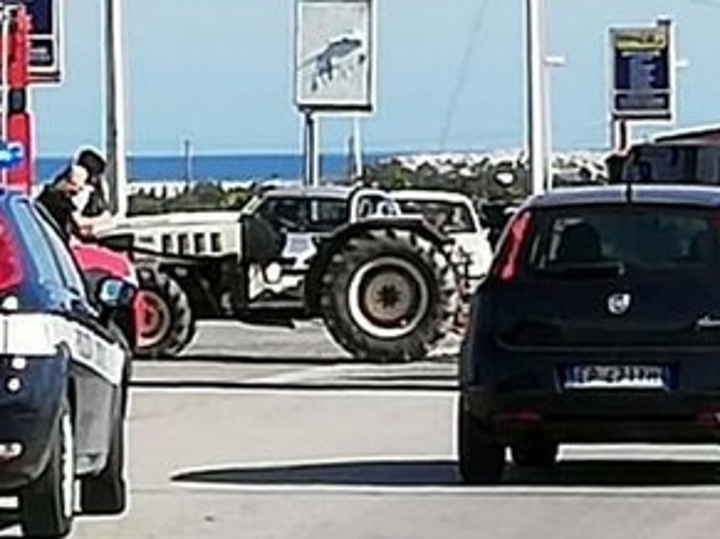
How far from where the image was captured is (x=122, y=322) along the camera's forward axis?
20323 mm

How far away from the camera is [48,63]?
108 ft

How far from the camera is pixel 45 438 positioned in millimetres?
15719

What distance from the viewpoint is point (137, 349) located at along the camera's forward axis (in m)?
32.1

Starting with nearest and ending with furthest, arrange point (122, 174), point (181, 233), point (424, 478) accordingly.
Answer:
point (424, 478)
point (181, 233)
point (122, 174)

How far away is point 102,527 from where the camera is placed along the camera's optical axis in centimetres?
1691

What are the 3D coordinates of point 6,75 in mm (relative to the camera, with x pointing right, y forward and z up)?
(-2893, 29030, 1589)

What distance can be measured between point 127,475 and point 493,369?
93.1 inches

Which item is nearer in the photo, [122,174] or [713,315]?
[713,315]

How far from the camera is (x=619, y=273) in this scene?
61.5ft

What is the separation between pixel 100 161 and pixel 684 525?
16.2 m

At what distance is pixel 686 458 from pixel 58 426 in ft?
20.2

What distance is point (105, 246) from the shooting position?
31.7 m

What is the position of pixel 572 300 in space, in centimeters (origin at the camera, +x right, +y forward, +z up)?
(113, 1870, -16)

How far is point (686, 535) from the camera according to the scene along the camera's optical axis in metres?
16.5

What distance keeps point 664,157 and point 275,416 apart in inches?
204

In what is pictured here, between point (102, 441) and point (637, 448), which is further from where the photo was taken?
point (637, 448)

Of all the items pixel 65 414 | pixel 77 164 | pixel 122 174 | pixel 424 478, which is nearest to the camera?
pixel 65 414

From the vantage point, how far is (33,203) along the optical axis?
17.1 meters

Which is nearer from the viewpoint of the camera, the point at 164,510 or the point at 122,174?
the point at 164,510

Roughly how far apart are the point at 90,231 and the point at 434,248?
120 inches

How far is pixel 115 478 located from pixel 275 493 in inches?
67.3

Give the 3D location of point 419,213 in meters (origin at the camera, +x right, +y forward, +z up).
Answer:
(0.59, 35.06, 0.55)
